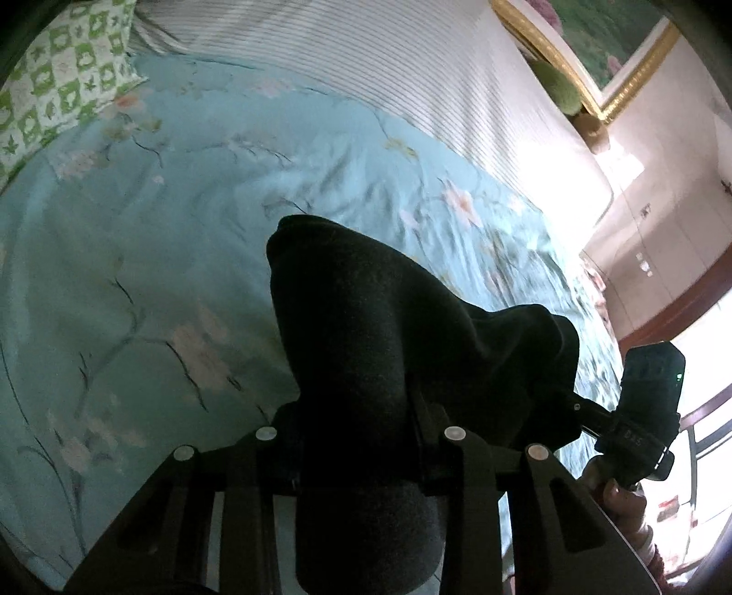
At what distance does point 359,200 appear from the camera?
34.3 centimetres

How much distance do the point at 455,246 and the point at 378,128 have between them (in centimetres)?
25.2

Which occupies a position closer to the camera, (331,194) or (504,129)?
(331,194)

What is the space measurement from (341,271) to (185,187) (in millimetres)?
231

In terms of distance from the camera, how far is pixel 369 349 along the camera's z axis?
108 millimetres

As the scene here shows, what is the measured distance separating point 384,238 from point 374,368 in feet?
0.81

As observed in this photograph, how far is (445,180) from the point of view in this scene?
0.49 m

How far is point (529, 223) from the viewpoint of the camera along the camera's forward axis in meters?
0.63

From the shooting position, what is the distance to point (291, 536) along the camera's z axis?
0.447ft

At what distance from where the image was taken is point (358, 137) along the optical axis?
1.311ft

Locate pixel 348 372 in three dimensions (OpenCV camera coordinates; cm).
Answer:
(-0.4, 2.4, 10.1)

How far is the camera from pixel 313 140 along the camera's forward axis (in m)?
0.36

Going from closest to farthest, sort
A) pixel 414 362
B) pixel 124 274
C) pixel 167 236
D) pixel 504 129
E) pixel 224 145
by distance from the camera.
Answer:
pixel 414 362 → pixel 124 274 → pixel 167 236 → pixel 224 145 → pixel 504 129

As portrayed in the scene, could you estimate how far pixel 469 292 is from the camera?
1.213 ft

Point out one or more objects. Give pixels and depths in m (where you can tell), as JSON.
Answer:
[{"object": "black pants", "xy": [366, 330], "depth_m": 0.112}, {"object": "turquoise floral bedsheet", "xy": [137, 256], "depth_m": 0.179}, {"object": "striped white bedcover", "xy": [389, 60]}]

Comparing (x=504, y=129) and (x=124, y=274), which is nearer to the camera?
(x=124, y=274)

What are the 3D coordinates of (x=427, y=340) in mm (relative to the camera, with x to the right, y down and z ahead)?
(35, 18, 146)

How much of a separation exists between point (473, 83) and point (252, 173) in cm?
48.8
